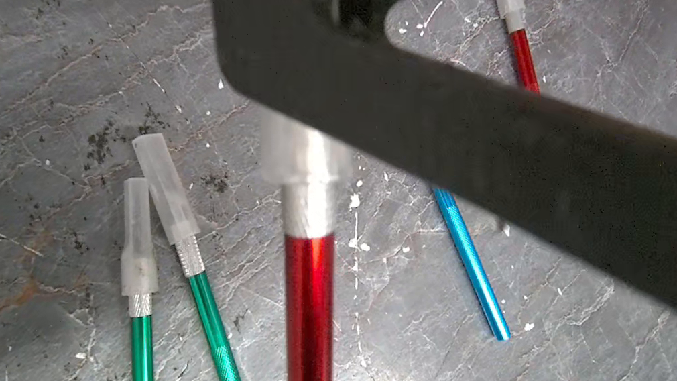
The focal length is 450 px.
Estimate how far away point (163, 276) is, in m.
0.176
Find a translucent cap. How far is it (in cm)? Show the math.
Pixel: (151, 145)
Edge pixels: (146, 135), (185, 239)
Size in the image = √((185 − 146)² + (239 − 135)²) = 111 px
Real size ≈ 4.0 cm
Depth = focal length × real size / size in the image = 450 × 4.0 / 111 = 16.2 cm
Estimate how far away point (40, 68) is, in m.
0.169
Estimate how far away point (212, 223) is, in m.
0.184
